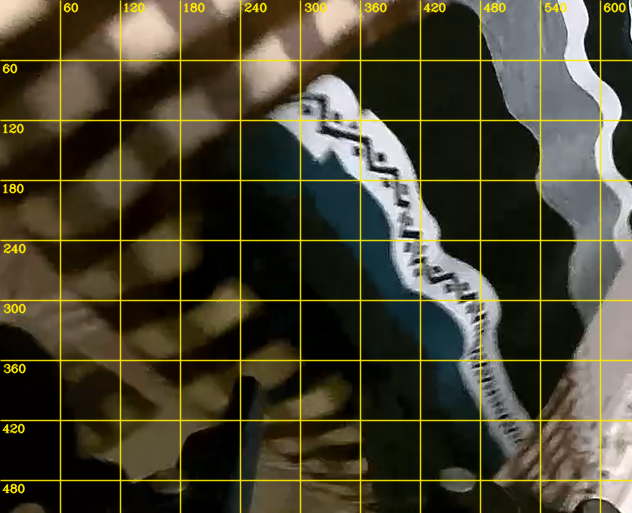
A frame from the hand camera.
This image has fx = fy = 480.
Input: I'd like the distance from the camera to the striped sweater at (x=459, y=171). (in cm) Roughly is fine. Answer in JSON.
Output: {"estimate_cm": 16}
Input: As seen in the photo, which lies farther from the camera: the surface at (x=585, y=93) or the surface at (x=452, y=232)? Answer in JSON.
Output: {"estimate": "surface at (x=585, y=93)"}
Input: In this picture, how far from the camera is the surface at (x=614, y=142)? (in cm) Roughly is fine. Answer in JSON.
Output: {"estimate_cm": 24}
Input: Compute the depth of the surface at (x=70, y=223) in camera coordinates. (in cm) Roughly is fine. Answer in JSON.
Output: {"estimate_cm": 11}
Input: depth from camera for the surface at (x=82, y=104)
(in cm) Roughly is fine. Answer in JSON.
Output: {"estimate_cm": 10}
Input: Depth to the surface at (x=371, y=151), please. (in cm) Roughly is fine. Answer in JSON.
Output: {"estimate_cm": 14}
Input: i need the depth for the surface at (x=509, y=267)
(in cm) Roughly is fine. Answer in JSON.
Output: {"estimate_cm": 19}
